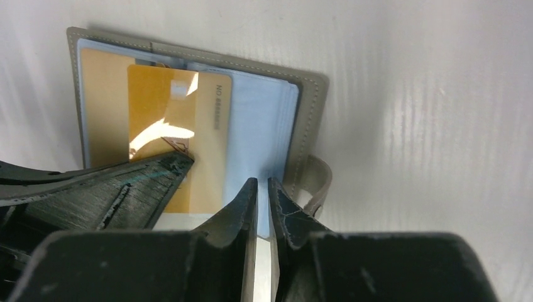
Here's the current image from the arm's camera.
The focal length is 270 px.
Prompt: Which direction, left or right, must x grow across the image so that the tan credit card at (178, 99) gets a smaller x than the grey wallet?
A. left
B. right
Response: B. right

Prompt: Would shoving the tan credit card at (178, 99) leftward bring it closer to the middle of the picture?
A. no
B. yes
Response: A. no

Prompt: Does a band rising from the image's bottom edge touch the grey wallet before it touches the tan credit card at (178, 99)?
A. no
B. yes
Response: B. yes

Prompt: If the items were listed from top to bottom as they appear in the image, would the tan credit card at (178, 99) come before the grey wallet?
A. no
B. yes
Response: B. yes

